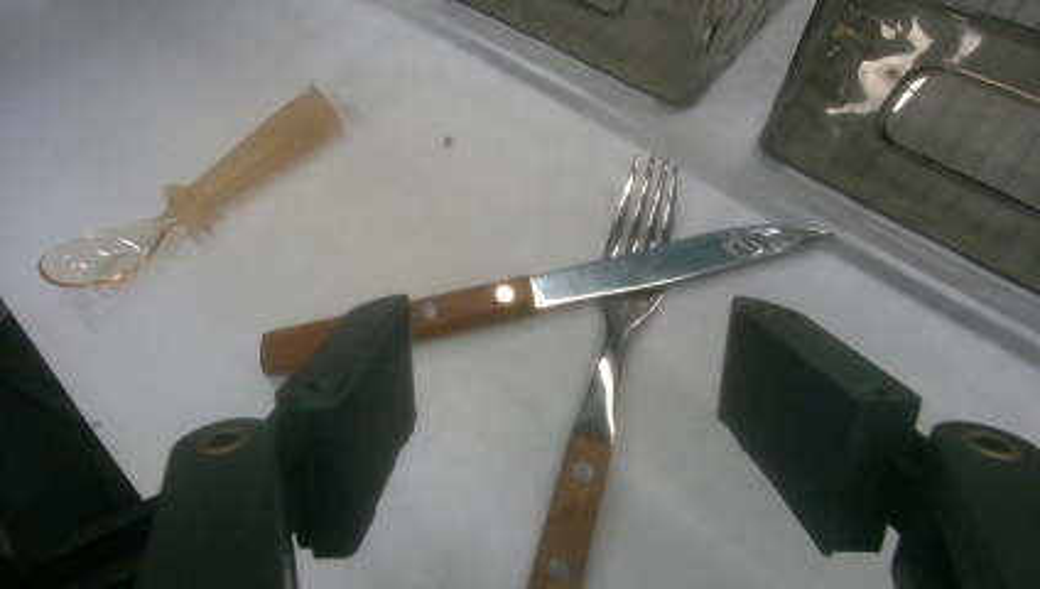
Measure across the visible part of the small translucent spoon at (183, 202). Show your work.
Actual size ~ 13.3 cm
Opposite edges: (56, 283), (332, 109)
Apparent size = sqrt((332 - 56)**2 + (283 - 109)**2) = 326 px
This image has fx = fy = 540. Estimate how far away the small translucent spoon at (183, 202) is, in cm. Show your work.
Distance = focal length * actual size / apparent size = 540 * 13.3 / 326 = 22.0 cm
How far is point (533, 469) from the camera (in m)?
0.169
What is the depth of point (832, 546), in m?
0.073
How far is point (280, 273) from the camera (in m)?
0.210
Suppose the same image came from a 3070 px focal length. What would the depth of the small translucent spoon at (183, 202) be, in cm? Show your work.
Distance = focal length * actual size / apparent size = 3070 * 13.3 / 326 = 125.2 cm
